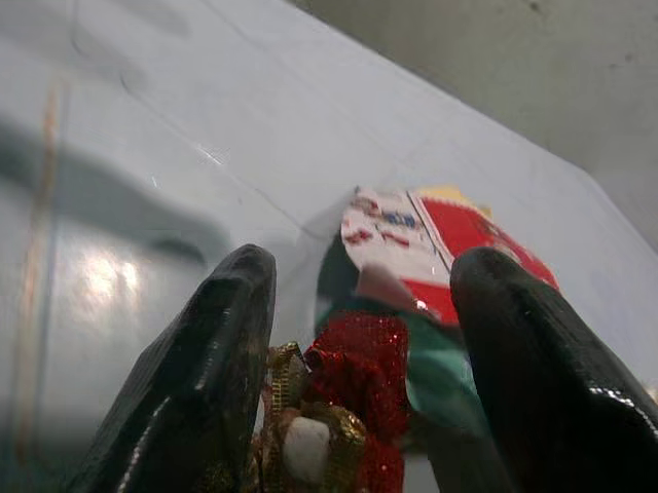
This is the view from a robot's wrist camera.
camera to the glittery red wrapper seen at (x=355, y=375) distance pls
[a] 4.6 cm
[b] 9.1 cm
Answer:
[b]
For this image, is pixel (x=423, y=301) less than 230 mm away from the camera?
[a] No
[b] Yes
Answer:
[b]
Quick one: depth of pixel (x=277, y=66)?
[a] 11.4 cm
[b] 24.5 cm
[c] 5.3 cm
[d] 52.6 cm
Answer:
[b]
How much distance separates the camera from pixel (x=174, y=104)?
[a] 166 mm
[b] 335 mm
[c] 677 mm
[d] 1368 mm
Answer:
[a]
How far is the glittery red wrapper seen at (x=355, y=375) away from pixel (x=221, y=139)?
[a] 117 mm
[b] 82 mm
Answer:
[a]
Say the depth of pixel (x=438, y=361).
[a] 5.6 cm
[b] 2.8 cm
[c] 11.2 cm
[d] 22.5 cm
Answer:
[c]
